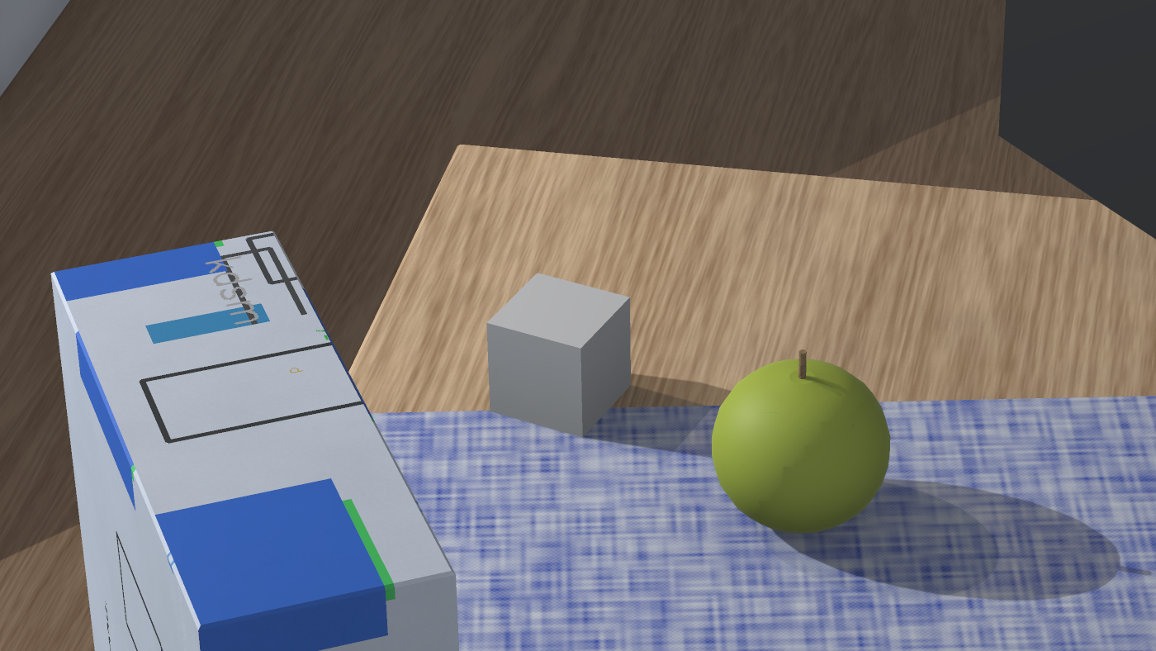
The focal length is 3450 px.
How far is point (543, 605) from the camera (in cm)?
113.9
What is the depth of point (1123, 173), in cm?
108.2
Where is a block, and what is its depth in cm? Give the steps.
Location: (559, 354)
Edge pixels: (539, 425), (577, 283)
Size in pixels = √((577 - 539)² + (425 - 283)²) = 147 px
Real size ≈ 5.2 cm
Distance from the camera = focal length · real size / size in pixels = 3450 · 5.2 / 147 = 122.0 cm
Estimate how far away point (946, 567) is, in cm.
115.2
